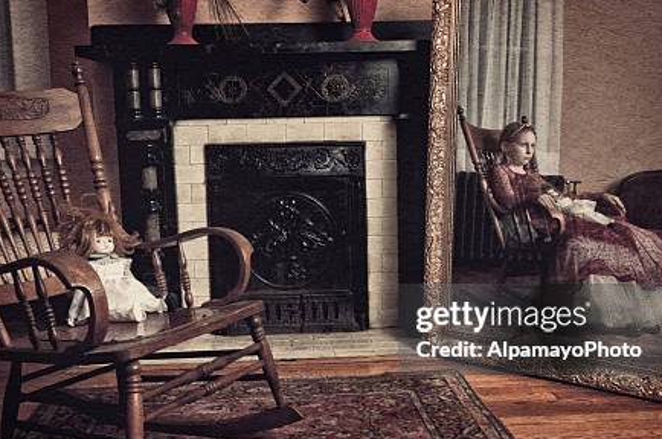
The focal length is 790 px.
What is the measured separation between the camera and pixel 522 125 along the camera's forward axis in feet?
9.12

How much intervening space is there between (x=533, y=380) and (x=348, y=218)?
3.35 feet

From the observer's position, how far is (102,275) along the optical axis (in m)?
2.28

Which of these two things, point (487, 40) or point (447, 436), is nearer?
point (447, 436)

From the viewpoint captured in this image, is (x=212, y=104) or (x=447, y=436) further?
(x=212, y=104)

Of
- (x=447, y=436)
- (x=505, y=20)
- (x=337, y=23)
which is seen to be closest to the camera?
(x=447, y=436)

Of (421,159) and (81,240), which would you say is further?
(421,159)

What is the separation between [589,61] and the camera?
106 inches

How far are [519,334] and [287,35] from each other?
157 cm

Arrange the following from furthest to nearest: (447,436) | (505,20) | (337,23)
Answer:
(337,23) > (505,20) > (447,436)

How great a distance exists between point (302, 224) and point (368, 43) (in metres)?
0.79

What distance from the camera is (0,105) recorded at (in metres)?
2.24

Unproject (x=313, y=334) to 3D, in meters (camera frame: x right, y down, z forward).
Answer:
(-0.08, 0.49, 3.36)

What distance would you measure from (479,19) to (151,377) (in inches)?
67.9

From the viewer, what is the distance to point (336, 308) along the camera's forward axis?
339cm

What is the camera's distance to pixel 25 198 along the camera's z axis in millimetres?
2261

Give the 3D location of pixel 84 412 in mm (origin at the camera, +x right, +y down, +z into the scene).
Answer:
(-634, 497, 2010)

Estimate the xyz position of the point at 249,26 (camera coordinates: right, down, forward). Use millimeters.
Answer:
(-352, -831, 3390)

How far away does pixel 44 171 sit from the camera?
2.34m

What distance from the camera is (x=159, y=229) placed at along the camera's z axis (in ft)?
10.7

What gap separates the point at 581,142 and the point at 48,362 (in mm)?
1822

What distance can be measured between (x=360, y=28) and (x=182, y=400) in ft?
5.89

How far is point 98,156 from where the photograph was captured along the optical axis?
244 cm
